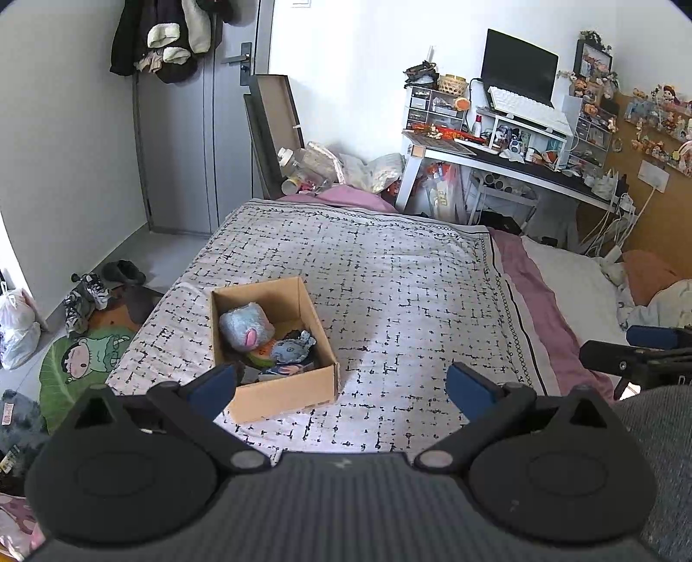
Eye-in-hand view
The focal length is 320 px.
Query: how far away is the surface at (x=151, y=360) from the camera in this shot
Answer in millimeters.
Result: 465mm
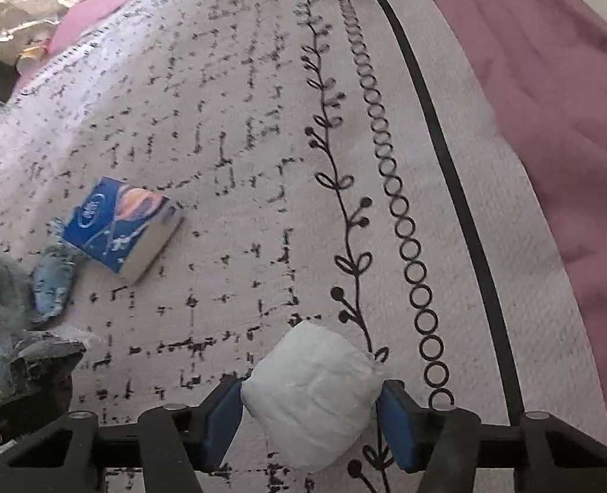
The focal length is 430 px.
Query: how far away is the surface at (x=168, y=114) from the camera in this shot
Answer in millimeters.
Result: 306mm
